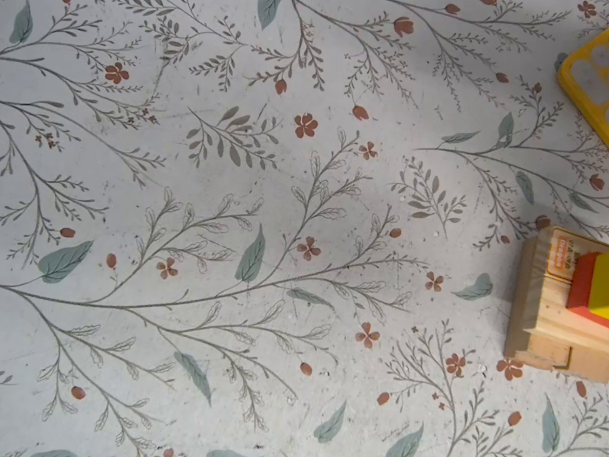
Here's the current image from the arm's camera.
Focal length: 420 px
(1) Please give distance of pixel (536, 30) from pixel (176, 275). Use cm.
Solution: I get 31.1 centimeters.
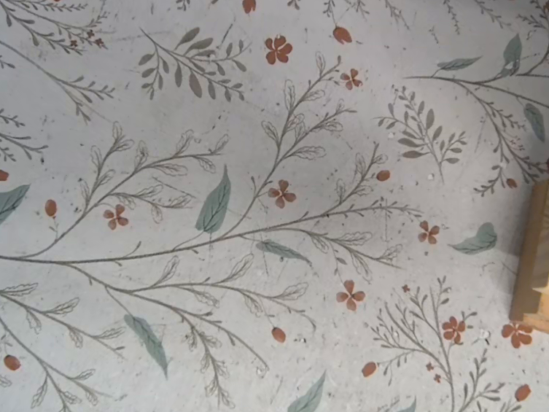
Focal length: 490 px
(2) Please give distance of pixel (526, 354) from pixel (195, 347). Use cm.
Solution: I get 17.6 centimeters.
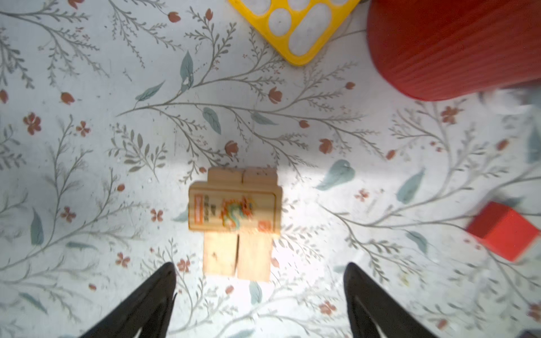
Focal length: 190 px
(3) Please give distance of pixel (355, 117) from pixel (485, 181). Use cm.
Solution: I get 11.6 centimeters.
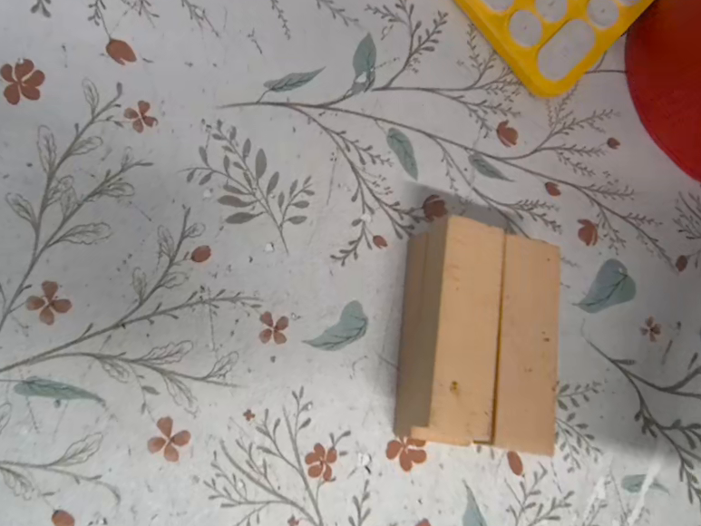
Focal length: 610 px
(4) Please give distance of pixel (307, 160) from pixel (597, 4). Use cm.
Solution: I get 16.5 centimeters.
